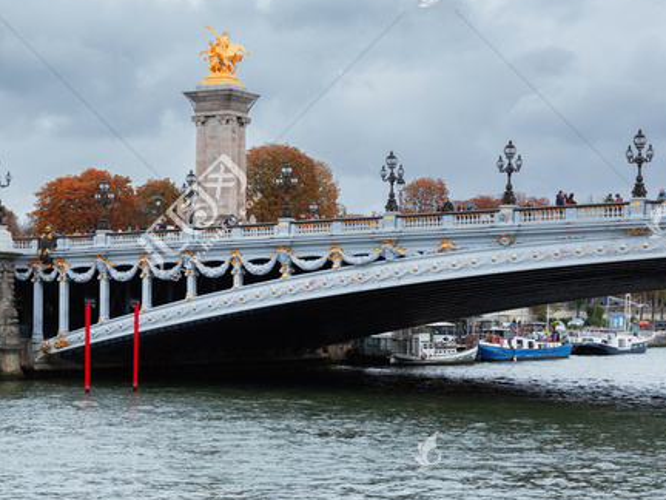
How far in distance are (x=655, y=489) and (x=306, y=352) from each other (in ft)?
141

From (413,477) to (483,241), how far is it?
17683 mm

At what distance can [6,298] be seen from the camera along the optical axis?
180 feet

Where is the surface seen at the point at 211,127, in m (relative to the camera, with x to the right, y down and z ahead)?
(-6.27, -6.36, 71.54)

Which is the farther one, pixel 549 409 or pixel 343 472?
pixel 549 409

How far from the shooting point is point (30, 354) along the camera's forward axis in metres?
54.1

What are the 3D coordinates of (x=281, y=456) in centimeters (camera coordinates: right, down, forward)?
(-118, 469, 3168)

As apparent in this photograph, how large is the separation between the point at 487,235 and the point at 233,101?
29.5 m

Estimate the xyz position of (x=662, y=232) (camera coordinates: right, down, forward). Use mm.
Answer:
(9653, -534, 41971)

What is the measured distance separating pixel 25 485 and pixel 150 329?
24575mm

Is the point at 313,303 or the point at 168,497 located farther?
the point at 313,303

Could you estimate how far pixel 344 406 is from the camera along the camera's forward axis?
44.0 meters

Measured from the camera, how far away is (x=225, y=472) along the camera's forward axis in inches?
1138

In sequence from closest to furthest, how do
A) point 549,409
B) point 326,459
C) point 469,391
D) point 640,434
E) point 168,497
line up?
point 168,497, point 326,459, point 640,434, point 549,409, point 469,391

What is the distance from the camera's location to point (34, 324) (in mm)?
55552

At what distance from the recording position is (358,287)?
154ft

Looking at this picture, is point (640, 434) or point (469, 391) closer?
point (640, 434)

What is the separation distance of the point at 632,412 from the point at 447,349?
3293 cm

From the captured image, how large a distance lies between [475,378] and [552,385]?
165 inches

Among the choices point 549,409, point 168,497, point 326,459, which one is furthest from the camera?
point 549,409

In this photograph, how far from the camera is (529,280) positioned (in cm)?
4854

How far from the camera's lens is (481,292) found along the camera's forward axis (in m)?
52.9

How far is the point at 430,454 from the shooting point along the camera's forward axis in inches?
1265
